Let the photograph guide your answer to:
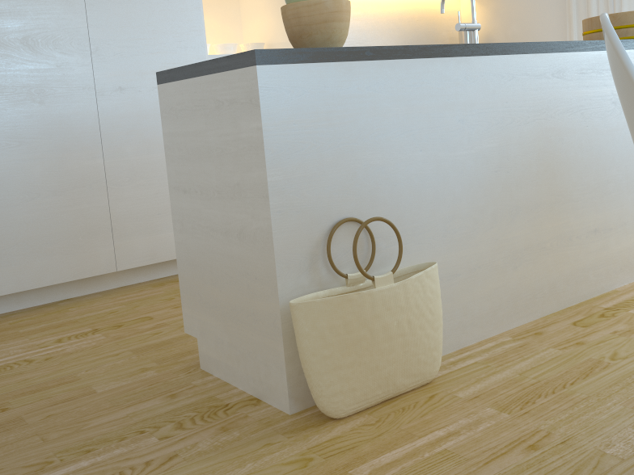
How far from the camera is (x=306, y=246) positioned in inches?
74.6

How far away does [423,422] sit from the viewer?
180 cm

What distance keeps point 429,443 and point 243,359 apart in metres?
0.62

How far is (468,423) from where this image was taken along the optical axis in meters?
1.77

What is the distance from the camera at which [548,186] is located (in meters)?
2.49

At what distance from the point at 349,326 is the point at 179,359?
2.72 ft

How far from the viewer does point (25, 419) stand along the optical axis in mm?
2044

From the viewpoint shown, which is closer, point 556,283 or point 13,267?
point 556,283

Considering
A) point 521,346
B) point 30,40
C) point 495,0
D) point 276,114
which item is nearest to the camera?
point 276,114

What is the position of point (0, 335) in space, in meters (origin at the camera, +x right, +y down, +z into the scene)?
(-1.27, 0.39, 2.91)

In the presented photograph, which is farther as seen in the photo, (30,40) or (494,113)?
(30,40)

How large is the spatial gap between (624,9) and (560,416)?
344cm

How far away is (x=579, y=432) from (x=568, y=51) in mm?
1406

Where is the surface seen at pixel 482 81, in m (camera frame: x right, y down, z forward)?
(0.53, -0.50, 2.25)

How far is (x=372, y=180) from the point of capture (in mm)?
2011

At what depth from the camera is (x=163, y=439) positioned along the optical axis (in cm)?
184

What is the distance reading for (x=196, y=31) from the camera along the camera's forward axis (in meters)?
3.58

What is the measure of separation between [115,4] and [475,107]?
1.95 m

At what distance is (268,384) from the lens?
6.51 feet

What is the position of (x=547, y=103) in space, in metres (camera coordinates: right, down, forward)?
(0.80, -0.46, 2.45)

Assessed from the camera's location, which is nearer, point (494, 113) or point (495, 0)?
point (494, 113)

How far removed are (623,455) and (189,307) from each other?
1.32 metres

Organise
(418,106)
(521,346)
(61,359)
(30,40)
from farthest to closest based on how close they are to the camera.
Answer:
(30,40) → (61,359) → (521,346) → (418,106)
